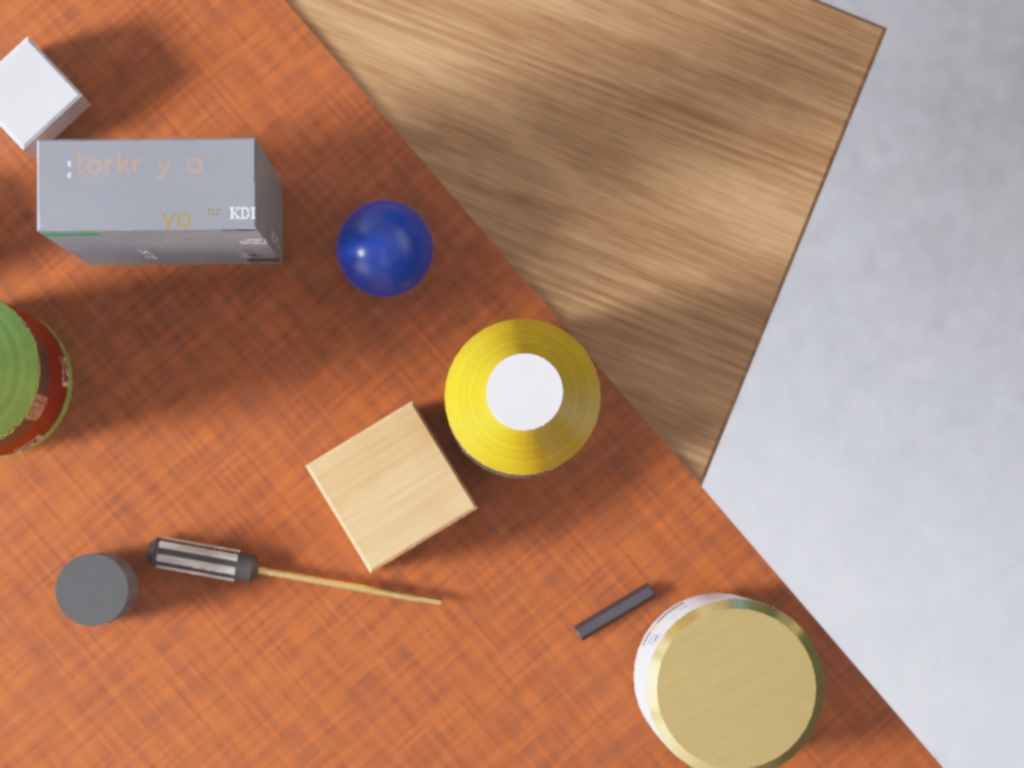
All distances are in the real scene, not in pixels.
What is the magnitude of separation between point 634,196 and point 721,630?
22.4cm

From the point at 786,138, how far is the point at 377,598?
0.277 meters

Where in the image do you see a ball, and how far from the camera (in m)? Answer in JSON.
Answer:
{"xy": [385, 248], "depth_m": 1.429}

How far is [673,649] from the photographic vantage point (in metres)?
1.356

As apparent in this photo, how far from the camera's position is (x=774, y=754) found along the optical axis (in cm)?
135.5

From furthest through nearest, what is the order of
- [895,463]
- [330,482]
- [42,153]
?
[895,463], [330,482], [42,153]

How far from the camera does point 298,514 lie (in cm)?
146.7

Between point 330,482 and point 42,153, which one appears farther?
point 330,482

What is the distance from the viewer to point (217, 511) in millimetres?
1466

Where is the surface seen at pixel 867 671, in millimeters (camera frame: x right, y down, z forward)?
(255, 206, 2352)

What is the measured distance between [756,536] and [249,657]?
938 mm

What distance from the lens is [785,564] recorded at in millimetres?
2355

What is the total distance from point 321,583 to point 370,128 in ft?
0.673

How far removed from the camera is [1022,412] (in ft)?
7.747

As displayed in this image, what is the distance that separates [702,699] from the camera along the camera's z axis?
135.5 cm

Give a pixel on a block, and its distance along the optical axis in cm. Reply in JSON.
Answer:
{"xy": [35, 97], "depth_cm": 143.8}

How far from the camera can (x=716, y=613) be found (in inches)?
53.42

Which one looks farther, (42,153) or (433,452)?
(433,452)

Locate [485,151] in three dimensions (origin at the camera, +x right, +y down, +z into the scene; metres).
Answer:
(-0.012, -0.105, 1.477)
